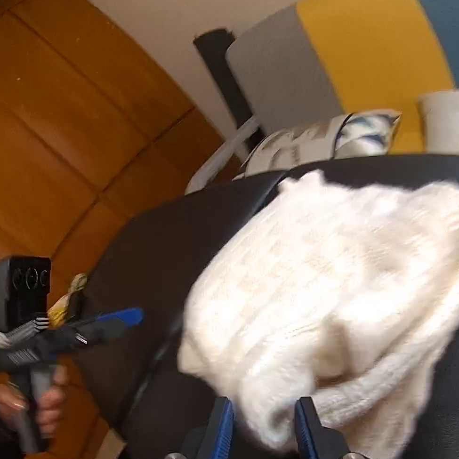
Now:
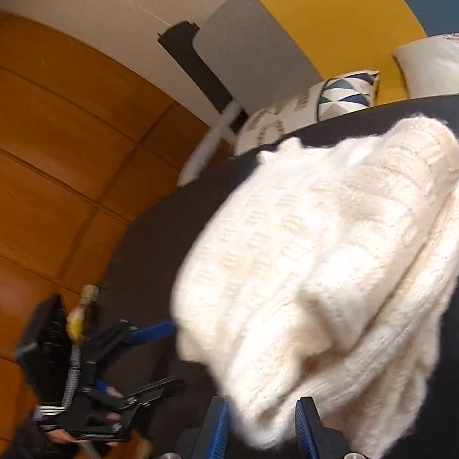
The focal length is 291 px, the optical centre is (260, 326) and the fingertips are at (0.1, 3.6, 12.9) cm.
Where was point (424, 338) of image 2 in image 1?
[417, 381]
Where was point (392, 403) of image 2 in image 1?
[384, 436]
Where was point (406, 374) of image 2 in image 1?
[400, 413]
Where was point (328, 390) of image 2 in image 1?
[338, 401]
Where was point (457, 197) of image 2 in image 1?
out of view
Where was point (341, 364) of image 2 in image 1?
[354, 381]
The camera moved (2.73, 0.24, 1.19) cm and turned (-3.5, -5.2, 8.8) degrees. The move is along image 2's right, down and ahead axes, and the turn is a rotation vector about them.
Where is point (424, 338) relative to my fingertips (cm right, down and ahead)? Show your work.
Match in image 1: (417, 381)
Lens distortion: too large to triangulate
Estimated depth ≈ 16.1 cm
Right of the camera ≈ 10.3 cm
Down from the camera ≈ 0.8 cm
From the fingertips = (right, down, depth) − fingertips = (10.3, 0.8, 16.1) − (0.1, 3.6, 12.9) = (10.2, -2.8, 3.2) cm
Between the fingers? no
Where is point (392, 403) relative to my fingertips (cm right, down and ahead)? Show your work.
Match in image 1: (384, 436)
Lens distortion: too large to triangulate
Estimated depth ≈ 16.0 cm
Right of the camera ≈ 8.1 cm
Down from the camera ≈ 4.7 cm
From the fingertips = (right, down, depth) − fingertips = (8.1, 4.7, 16.0) − (0.1, 3.6, 12.9) = (8.0, 1.1, 3.1) cm
Between the fingers? no
